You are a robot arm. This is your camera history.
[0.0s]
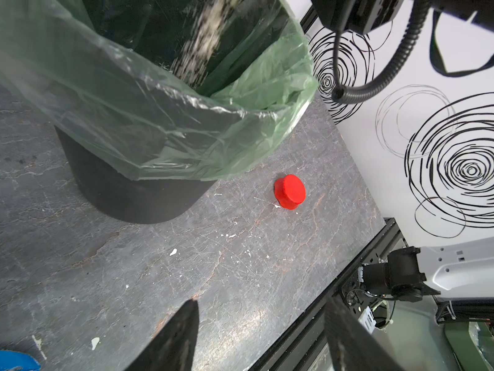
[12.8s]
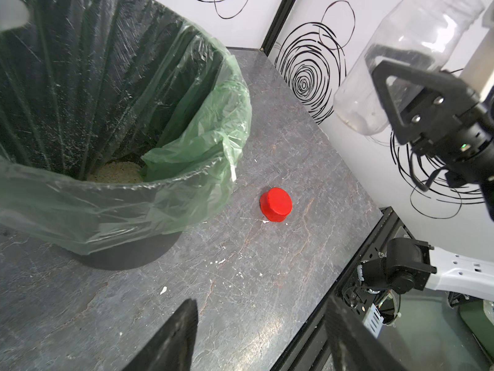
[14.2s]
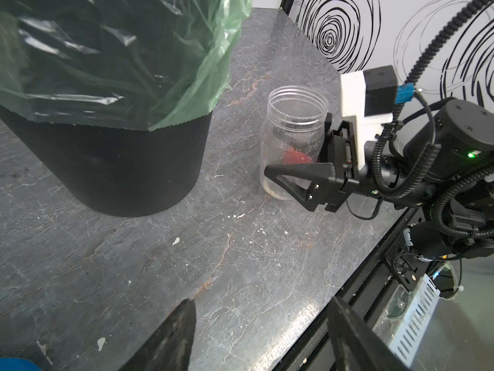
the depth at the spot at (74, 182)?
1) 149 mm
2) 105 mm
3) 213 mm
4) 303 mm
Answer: 3
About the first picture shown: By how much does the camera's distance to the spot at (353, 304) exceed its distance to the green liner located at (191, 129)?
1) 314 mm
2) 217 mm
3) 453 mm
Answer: 1
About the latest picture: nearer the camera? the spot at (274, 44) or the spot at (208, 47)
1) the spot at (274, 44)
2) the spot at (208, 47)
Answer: 2
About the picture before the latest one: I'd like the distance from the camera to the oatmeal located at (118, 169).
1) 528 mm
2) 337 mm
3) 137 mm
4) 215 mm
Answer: 2
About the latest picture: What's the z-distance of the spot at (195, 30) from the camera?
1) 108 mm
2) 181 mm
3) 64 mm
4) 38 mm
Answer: 1
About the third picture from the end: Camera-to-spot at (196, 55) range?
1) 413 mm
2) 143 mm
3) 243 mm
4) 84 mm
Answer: 3
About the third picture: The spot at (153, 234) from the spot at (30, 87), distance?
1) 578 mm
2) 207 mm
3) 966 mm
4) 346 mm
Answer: 2
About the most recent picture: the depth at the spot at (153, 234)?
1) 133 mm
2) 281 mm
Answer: 2
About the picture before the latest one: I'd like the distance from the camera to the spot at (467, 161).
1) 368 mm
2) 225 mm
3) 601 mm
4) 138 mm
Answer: 2
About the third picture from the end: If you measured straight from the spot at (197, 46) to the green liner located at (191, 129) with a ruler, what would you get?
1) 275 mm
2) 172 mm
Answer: 2
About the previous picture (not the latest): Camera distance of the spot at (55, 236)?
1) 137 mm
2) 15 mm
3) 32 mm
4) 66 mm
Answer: 1
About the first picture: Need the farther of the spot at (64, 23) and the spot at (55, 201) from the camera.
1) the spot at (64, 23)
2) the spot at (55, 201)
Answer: 2
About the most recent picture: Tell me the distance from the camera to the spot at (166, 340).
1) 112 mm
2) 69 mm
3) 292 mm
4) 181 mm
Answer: 2
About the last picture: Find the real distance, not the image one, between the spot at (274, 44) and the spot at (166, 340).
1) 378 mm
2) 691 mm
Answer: 2
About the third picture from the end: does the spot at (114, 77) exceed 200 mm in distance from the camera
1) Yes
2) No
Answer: 2
